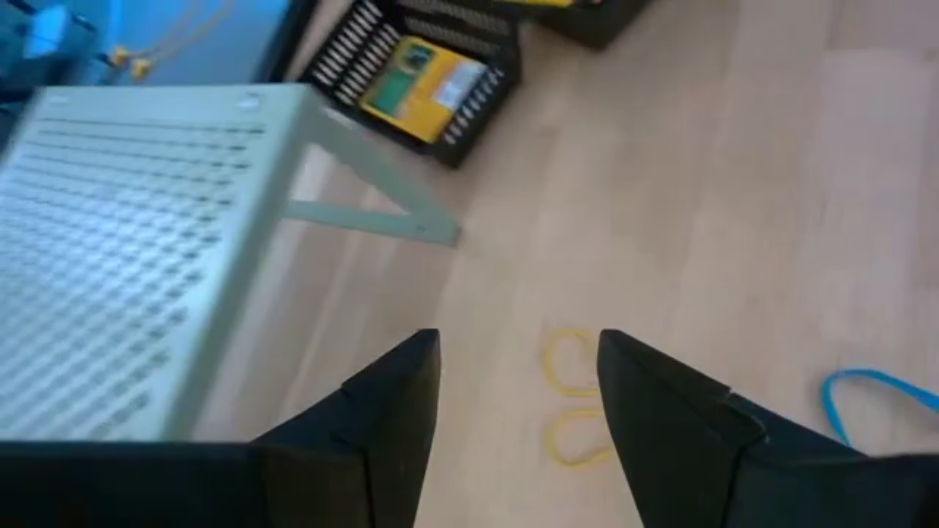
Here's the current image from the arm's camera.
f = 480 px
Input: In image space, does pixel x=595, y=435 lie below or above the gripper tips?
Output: below
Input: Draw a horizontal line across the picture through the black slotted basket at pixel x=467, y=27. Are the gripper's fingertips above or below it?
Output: below
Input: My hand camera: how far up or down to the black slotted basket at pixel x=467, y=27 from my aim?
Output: up 10.2 centimeters
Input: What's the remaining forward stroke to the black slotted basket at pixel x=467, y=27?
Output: 28.1 centimeters
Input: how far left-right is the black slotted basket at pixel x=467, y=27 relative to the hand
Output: left 1.6 centimeters
